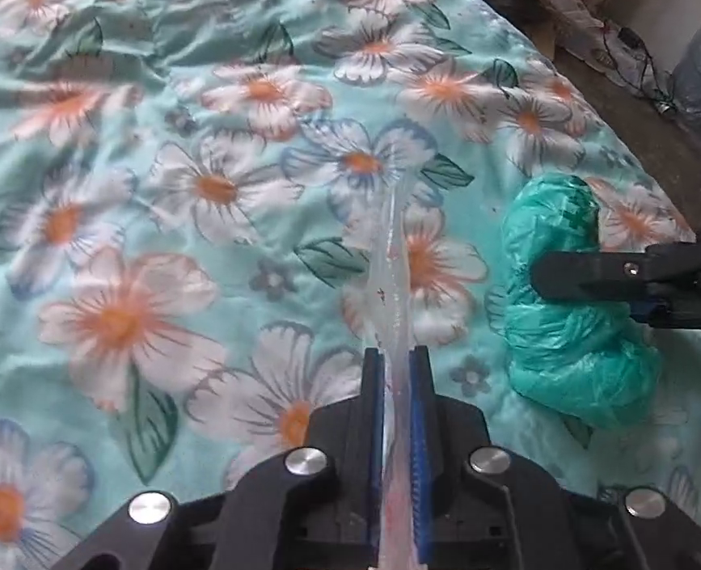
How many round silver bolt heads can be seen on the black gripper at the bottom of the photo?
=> Four bolt heads.
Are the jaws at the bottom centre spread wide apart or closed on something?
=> They are closed on something.
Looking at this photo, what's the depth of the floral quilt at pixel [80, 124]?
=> 0.212 m.
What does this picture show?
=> A black gripper holds a strip of clear plastic above a light teal flowered cloth, with a bunched-up green plastic bag and another black gripper part on the right.
